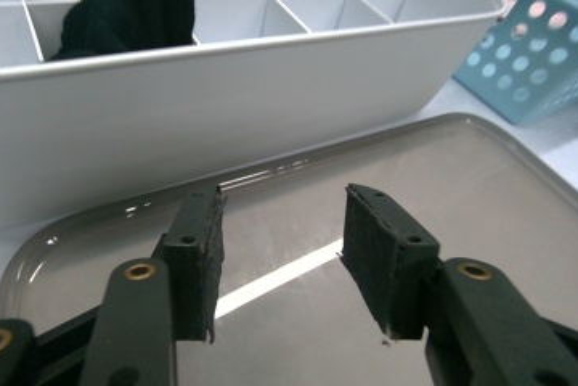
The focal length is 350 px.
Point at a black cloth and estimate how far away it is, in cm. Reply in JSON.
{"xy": [108, 26], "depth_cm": 13.3}
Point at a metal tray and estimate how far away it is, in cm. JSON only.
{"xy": [503, 214], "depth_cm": 20.2}
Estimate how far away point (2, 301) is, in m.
0.124
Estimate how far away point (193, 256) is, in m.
0.074
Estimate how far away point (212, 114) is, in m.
0.139
